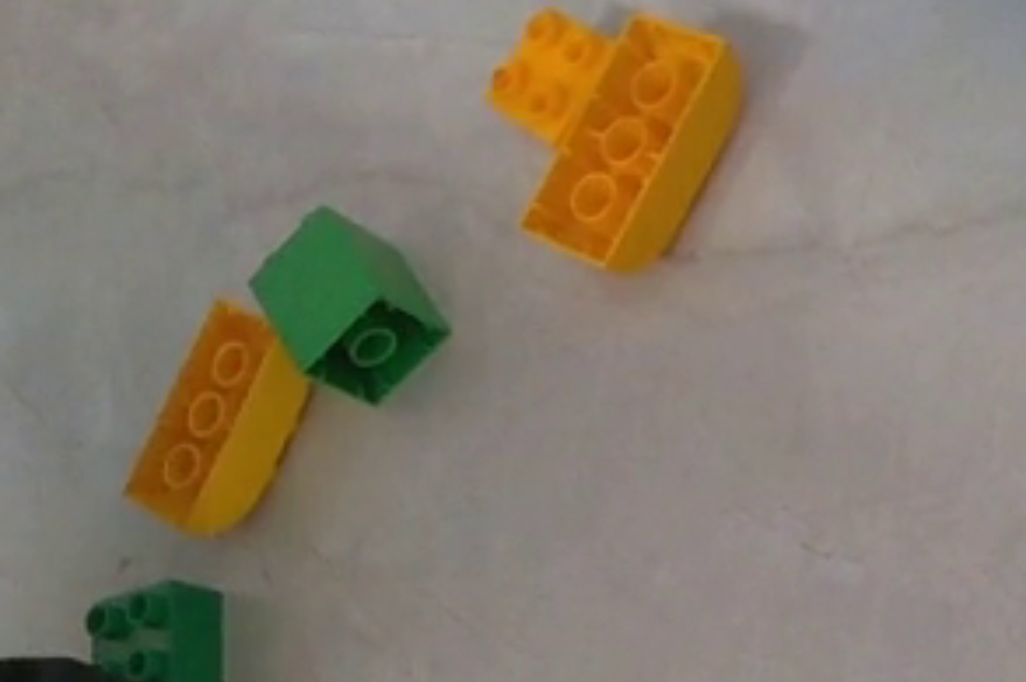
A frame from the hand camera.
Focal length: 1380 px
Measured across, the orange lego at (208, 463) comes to 0.04 metres.
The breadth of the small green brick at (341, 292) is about 0.05 metres.
